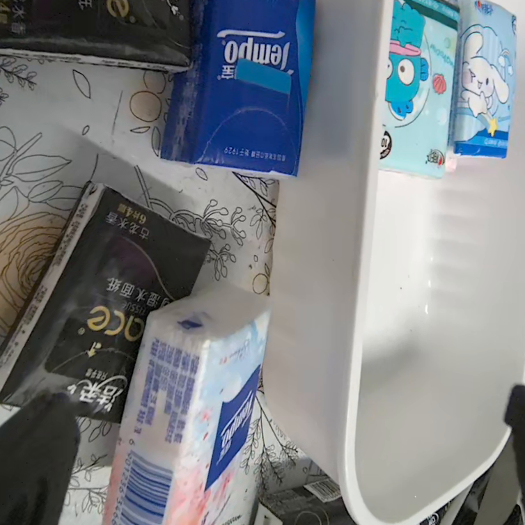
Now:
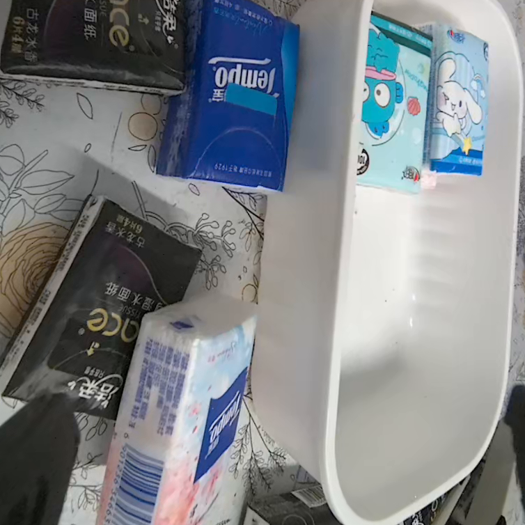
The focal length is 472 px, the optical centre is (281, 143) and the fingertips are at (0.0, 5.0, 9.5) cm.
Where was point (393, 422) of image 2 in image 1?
[409, 413]
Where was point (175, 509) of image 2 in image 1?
[186, 519]
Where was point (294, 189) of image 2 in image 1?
[310, 174]
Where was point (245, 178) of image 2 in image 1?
[257, 163]
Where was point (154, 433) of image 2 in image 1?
[162, 440]
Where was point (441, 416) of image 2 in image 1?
[459, 405]
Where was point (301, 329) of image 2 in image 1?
[318, 322]
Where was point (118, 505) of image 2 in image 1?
[123, 515]
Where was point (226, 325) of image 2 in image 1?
[238, 323]
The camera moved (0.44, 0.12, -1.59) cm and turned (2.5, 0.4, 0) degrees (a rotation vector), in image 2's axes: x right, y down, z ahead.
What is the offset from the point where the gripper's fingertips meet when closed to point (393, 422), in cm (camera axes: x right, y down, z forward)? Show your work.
In image 1: (409, 413)
Lens distortion: small
With the camera's turn undone = (409, 413) rotated by (-2.5, -0.4, 0) degrees = (409, 441)
Parallax in y = 441 - 422 = 19 px
Pixels from centre = 441 - 143 = 298 px
Depth = (focal length * move down - pixels from centre * move ahead) / parallax = (472 * 0.12 - 298 * (-1.59)) / 19 = (56.64 - (-473.82)) / 19 = 530.46 / 19 = 27.9 cm
Right of the camera ≈ 6.6 cm
Down from the camera ≈ 15.5 cm
From the fingertips = (right, down, depth) - fingertips = (6.6, 15.5, 27.9) - (0.0, 5.0, 9.5) = (6.6, 10.5, 18.4) cm
Would closing now pinch that exact spot? no
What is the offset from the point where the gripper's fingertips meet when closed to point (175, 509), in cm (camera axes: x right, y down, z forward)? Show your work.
In image 1: (186, 519)
Lens distortion: small
With the camera's turn undone = (186, 519) rotated by (-2.5, -0.4, 0) degrees = (179, 554)
Parallax in y = 554 - 509 = 45 px
Pixels from centre = 554 - 143 = 411 px
Depth = (focal length * move down - pixels from centre * move ahead) / parallax = (472 * 0.12 - 411 * (-1.59)) / 45 = (56.64 - (-653.49)) / 45 = 710.13 / 45 = 15.8 cm
Right of the camera ≈ -3.6 cm
Down from the camera ≈ 11.5 cm
From the fingertips = (right, down, depth) - fingertips = (-3.6, 11.5, 15.8) - (0.0, 5.0, 9.5) = (-3.6, 6.5, 6.3) cm
Would closing now pinch that exact spot? no
